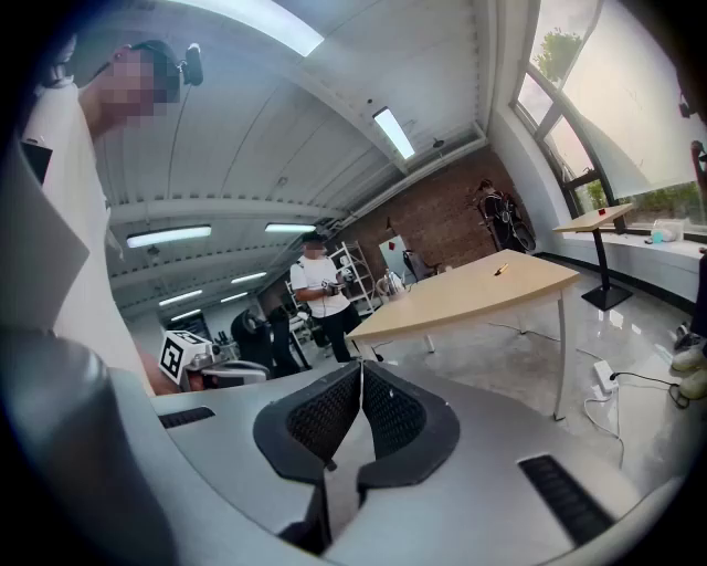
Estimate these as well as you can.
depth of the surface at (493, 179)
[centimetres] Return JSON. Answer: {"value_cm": 213.8}
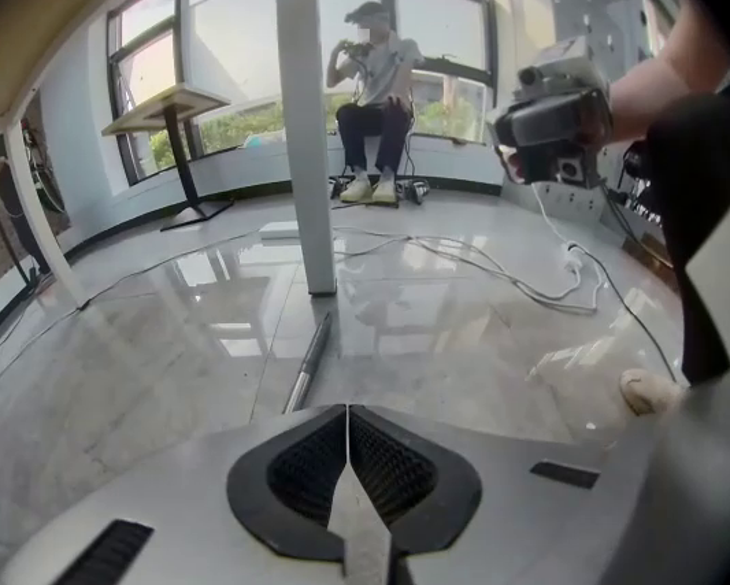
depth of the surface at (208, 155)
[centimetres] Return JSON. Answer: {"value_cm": 105.3}
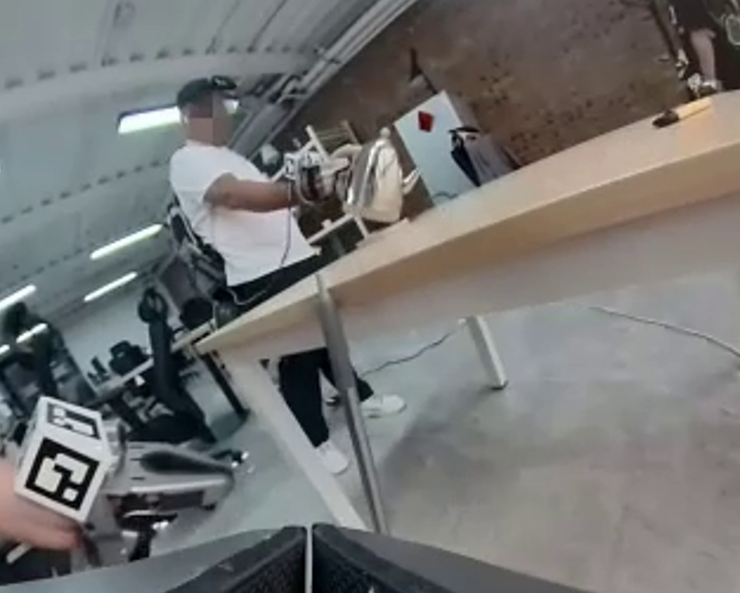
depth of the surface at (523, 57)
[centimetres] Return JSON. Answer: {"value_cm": 247.8}
